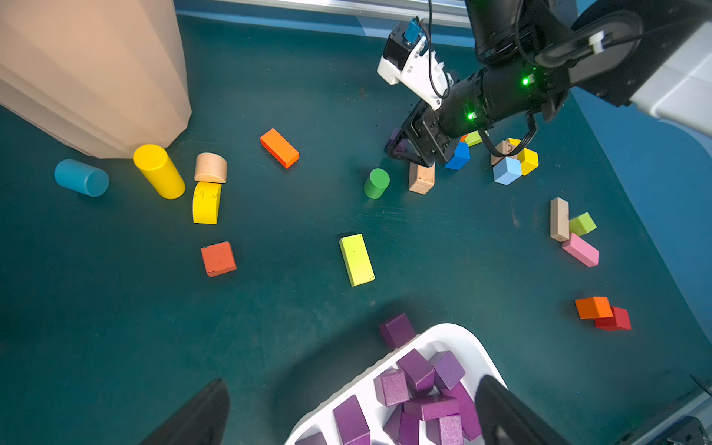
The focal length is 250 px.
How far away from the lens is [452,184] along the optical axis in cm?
41.7

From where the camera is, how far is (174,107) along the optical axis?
277 millimetres

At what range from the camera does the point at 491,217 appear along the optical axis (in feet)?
1.37

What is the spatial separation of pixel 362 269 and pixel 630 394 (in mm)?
469

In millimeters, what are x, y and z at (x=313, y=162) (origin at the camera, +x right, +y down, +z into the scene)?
(-55, -106, 361)

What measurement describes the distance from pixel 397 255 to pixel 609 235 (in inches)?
18.03

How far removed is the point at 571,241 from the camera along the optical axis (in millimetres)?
430

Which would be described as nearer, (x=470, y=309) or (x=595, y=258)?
(x=470, y=309)

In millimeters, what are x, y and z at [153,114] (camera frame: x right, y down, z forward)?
(-203, -122, 256)

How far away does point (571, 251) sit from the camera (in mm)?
433

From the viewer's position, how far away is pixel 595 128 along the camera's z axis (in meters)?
0.58

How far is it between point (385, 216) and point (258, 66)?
29.4cm

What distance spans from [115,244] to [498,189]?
55.1 cm

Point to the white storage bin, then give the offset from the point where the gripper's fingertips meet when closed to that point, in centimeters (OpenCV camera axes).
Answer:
(454, 331), offset (11.3, 4.3, 18.0)

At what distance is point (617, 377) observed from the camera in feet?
1.28

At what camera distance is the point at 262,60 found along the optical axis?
39.1 centimetres

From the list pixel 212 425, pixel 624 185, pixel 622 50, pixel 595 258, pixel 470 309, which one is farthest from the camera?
pixel 624 185

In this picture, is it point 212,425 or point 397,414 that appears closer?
point 212,425
